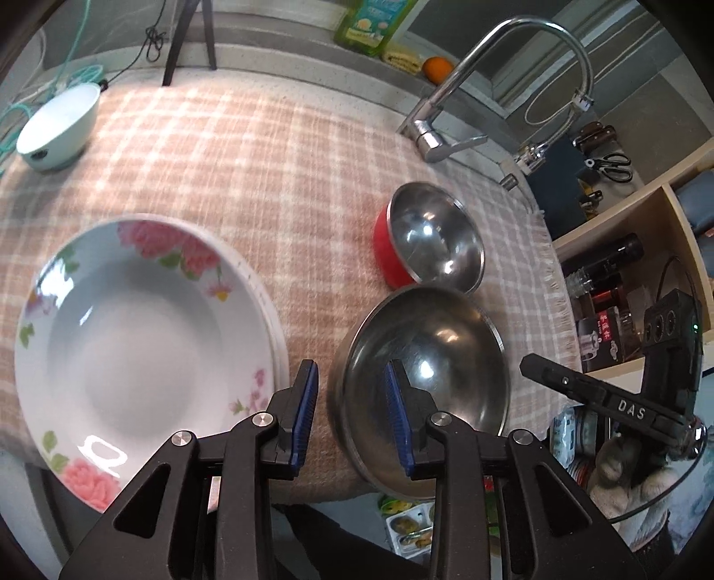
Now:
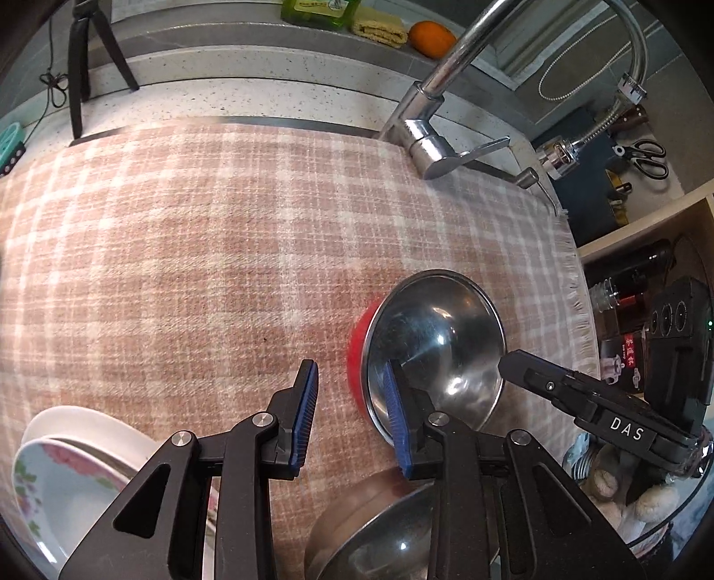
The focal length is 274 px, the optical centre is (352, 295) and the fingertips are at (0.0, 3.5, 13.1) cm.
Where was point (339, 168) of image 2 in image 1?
[369, 143]
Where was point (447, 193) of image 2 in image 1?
[442, 174]
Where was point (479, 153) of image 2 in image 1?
[465, 146]
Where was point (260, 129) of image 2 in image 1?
[318, 110]
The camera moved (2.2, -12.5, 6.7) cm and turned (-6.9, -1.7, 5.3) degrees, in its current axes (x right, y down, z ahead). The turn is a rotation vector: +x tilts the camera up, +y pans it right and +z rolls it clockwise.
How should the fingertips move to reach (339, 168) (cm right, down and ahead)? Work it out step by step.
Same point in image 1: (369, 143)
Lens distortion: too large to triangulate
Estimated depth ≈ 22.4 cm
Right of the camera ≈ -1.1 cm
Down from the camera ≈ -11.2 cm
From the fingertips = (right, down, depth) - fingertips = (-1.1, -11.2, 22.4) - (0.0, 3.5, 13.1) = (-1.1, -14.7, 9.3) cm
Would the fingertips close on that exact spot? no
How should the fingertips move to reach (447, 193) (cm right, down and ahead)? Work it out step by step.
Same point in image 1: (442, 174)
Lens distortion: too large to triangulate
Estimated depth ≈ 26.8 cm
Right of the camera ≈ 10.3 cm
Down from the camera ≈ -11.0 cm
From the fingertips = (right, down, depth) - fingertips = (10.3, -11.0, 26.8) - (0.0, 3.5, 13.1) = (10.3, -14.5, 13.7) cm
Would the fingertips close on that exact spot? no
